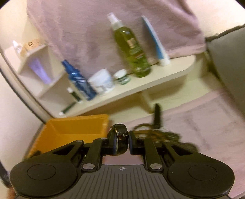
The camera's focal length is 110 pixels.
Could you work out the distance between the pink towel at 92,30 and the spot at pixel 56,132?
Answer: I get 0.394 m.
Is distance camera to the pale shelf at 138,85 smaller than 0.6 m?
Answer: Yes.
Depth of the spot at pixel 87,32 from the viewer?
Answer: About 0.256 m from the camera.
